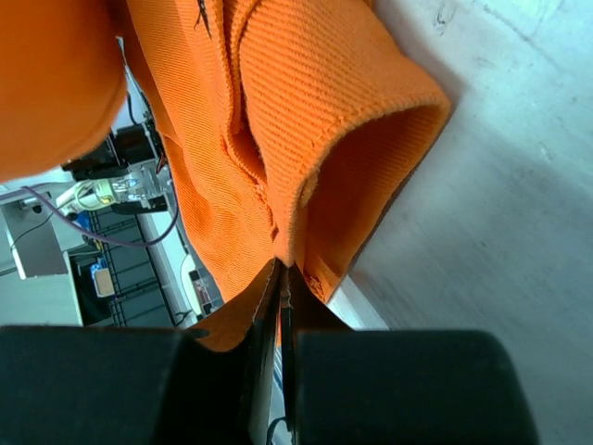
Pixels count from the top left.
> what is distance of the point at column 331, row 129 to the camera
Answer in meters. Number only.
0.08
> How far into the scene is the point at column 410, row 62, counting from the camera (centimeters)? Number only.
8
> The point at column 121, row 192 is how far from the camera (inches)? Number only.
39
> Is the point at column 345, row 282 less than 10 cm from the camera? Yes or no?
no
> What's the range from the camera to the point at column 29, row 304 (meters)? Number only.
2.79
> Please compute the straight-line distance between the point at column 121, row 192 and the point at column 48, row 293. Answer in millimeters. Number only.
2440
